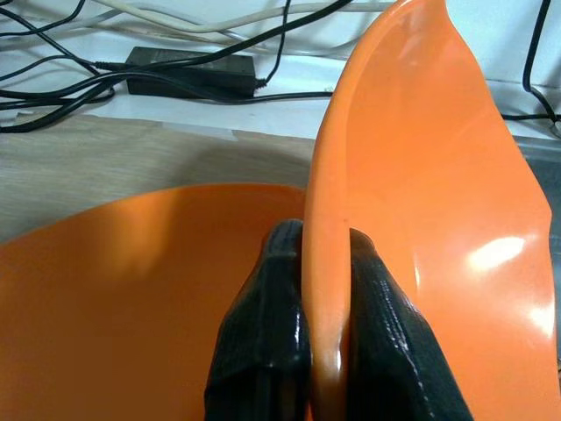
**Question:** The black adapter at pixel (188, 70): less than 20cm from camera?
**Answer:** no

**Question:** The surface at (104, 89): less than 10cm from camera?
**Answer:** no

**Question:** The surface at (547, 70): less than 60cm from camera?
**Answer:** yes

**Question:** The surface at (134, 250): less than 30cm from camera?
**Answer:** yes

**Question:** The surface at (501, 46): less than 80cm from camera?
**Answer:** yes

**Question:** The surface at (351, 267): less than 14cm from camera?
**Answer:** yes

